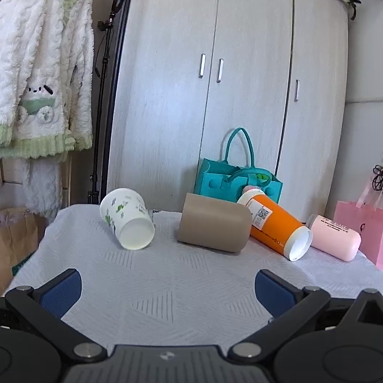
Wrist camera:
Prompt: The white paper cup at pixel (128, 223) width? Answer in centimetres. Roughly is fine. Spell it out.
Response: Six centimetres.

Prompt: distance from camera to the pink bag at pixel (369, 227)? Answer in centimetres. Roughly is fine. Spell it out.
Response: Seventy-nine centimetres.

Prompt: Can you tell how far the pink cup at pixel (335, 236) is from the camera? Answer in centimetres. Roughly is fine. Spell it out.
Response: Forty-two centimetres.

